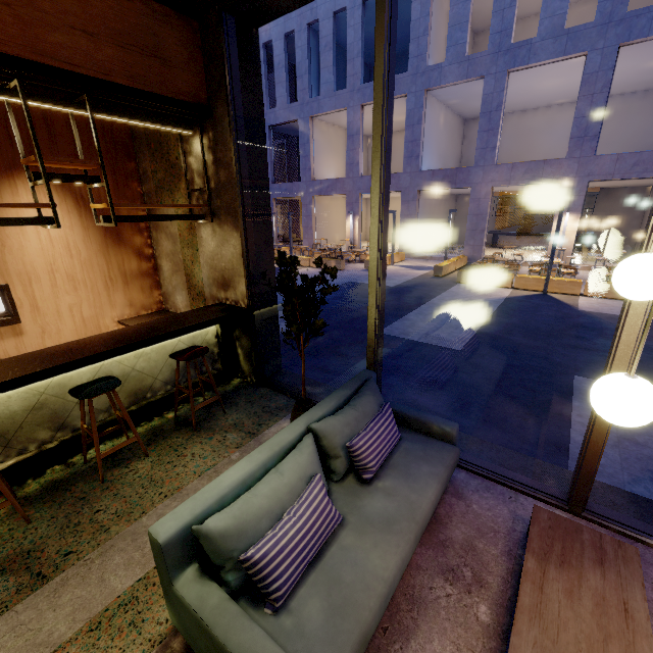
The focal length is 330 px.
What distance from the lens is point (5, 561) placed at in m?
2.50

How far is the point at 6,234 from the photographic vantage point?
4.27 meters

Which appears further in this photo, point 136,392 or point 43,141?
point 43,141

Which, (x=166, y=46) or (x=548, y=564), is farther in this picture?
(x=166, y=46)

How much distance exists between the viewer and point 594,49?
1349 centimetres

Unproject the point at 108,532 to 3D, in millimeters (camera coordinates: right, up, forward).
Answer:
(-1811, -1710, 2715)

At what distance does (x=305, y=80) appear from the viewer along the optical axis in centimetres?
2155

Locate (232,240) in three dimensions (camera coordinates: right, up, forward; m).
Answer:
(-1.28, 1.17, 4.45)

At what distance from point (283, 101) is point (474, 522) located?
89.0ft

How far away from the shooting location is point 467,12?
614 inches

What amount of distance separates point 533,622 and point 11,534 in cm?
386

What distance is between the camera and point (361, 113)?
20125mm

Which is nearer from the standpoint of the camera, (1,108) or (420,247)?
(1,108)

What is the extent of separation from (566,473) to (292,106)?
2610cm

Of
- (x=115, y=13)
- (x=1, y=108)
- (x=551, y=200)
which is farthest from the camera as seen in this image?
(x=551, y=200)

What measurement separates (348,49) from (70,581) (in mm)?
25150

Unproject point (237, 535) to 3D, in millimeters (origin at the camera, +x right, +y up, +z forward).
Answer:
(-499, -1167, 1826)

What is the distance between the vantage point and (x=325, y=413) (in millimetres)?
2807

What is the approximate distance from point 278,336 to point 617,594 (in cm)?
442

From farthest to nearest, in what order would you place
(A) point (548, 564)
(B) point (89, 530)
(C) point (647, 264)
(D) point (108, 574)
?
(B) point (89, 530) → (D) point (108, 574) → (A) point (548, 564) → (C) point (647, 264)

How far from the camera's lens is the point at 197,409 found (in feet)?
13.0

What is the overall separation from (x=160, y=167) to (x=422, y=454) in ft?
17.4

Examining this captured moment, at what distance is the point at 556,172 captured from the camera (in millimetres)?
15281
